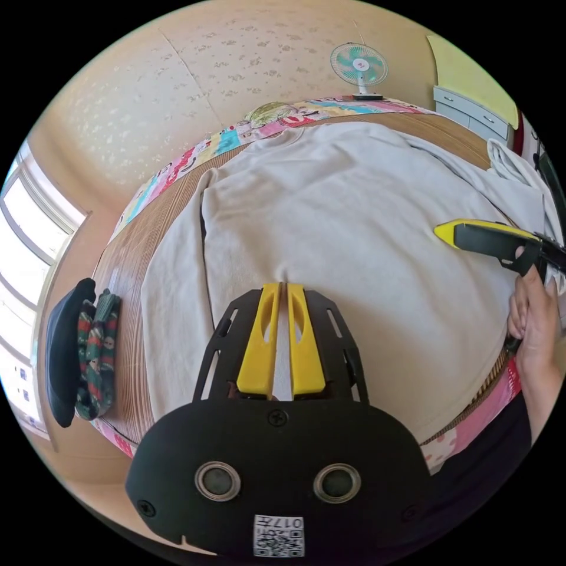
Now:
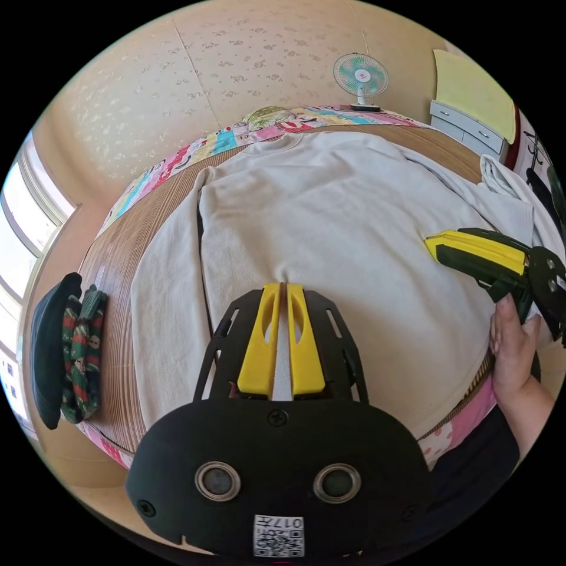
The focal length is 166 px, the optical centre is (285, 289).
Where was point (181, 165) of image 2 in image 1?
[187, 167]
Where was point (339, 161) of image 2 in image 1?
[340, 152]
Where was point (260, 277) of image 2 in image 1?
[260, 278]
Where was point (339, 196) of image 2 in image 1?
[340, 189]
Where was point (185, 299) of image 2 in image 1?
[191, 301]
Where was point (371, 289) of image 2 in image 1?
[372, 287]
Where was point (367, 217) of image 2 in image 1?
[370, 210]
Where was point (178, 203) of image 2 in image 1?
[184, 205]
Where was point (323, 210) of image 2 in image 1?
[324, 205]
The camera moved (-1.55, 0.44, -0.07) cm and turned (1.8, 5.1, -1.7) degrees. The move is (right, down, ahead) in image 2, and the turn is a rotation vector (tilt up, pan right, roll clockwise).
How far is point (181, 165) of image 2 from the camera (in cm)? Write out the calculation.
In image 1: (187, 167)
Lens distortion: too large to triangulate
Estimated depth ≈ 54.7 cm
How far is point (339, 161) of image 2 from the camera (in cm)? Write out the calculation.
In image 1: (340, 152)
Lens distortion: too large to triangulate
Estimated depth ≈ 26.0 cm
